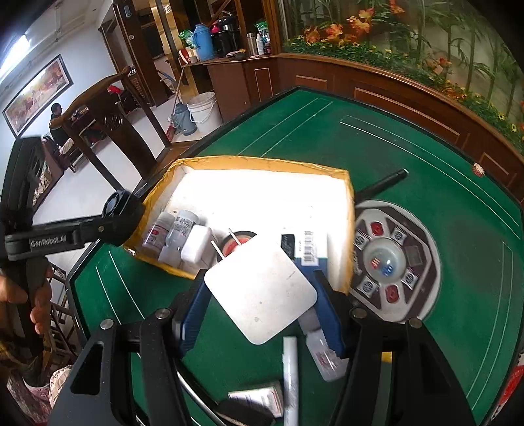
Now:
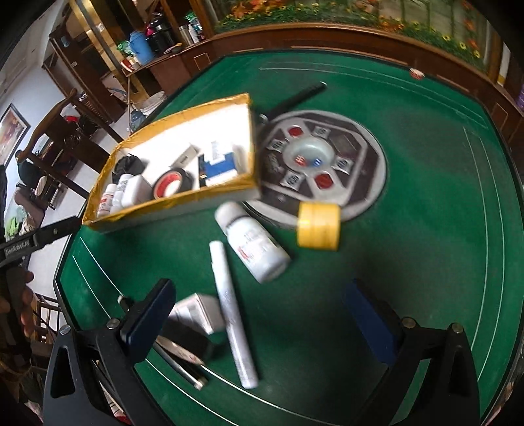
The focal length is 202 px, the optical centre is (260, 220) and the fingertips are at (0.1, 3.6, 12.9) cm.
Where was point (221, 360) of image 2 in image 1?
out of view
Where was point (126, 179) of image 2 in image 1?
[188, 219]
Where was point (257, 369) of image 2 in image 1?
out of view
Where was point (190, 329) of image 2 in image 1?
[258, 412]
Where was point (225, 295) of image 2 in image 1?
[291, 384]
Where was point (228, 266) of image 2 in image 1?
[297, 360]
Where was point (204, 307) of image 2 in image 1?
[277, 398]
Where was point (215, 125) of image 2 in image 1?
[305, 192]
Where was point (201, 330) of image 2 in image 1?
[269, 414]
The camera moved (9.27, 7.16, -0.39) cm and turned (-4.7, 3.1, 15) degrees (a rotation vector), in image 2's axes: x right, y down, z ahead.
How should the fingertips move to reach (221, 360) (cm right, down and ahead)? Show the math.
In image 1: out of view, so can't triangulate
Depth: about 15.4 cm
Right of the camera: about -3.7 cm
Down from the camera: about 13.3 cm
Offset = (right, down, depth) - fingertips = (-3.7, 13.3, 15.4) - (0.1, 3.6, 12.9) = (-3.8, 9.7, 2.5) cm
Between the fingers? no
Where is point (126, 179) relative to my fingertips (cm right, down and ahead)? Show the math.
In image 1: (188, 219)
Lens distortion: too large to triangulate
Depth: about 25.4 cm
Right of the camera: about -20.6 cm
Down from the camera: about -6.2 cm
Offset = (right, down, depth) - fingertips = (-20.6, -6.2, 25.4) - (0.1, 3.6, 12.9) = (-20.7, -9.8, 12.5) cm
Between the fingers? no
